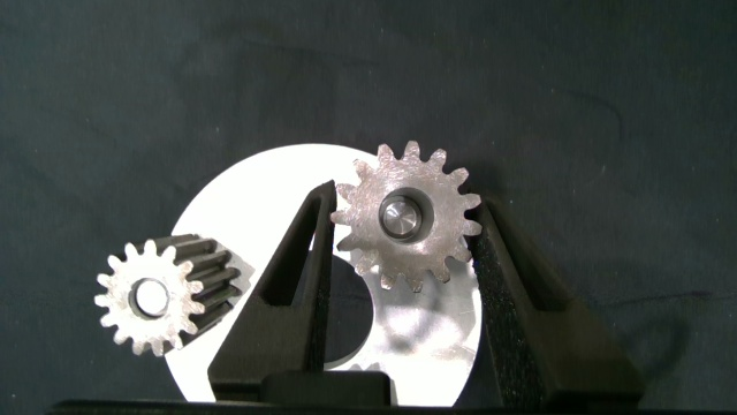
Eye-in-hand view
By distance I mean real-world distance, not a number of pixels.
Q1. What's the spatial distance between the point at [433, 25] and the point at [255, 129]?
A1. 8.7 cm

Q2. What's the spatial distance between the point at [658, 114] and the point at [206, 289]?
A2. 19.0 cm

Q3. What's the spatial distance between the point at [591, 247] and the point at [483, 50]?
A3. 9.3 cm

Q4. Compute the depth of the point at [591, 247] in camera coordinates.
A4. 15.4 cm

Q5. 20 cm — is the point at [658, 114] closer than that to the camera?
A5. yes

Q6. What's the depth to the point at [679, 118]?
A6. 15.0 cm

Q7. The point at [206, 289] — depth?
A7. 13.6 cm

